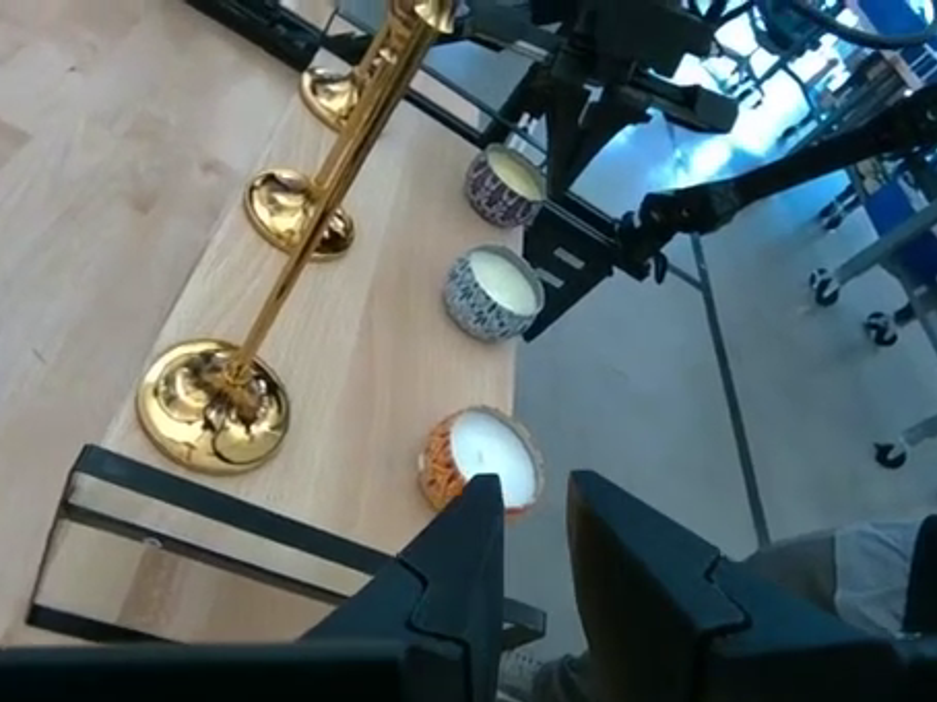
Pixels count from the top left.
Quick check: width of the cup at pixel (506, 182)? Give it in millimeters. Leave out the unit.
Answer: 59
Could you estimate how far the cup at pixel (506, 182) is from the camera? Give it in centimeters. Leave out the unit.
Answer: 49.8
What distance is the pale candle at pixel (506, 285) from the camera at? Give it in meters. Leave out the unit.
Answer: 0.430
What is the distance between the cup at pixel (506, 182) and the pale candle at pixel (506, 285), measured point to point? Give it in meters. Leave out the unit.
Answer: 0.110
